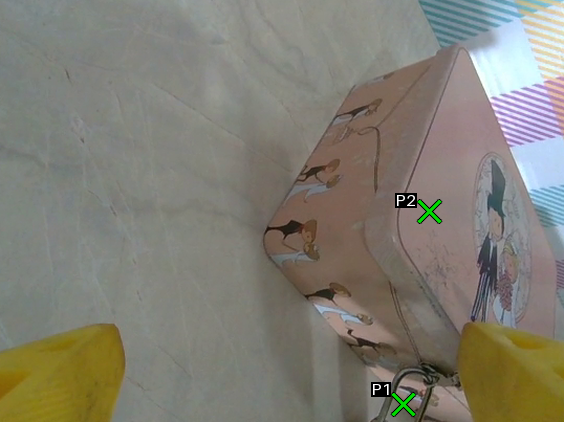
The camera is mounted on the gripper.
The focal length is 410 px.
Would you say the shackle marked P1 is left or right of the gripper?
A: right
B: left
A
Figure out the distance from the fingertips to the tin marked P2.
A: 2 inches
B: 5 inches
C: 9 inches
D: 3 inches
B
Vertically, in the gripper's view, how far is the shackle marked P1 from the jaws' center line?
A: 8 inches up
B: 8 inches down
B
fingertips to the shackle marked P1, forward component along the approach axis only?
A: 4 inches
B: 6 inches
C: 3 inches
B
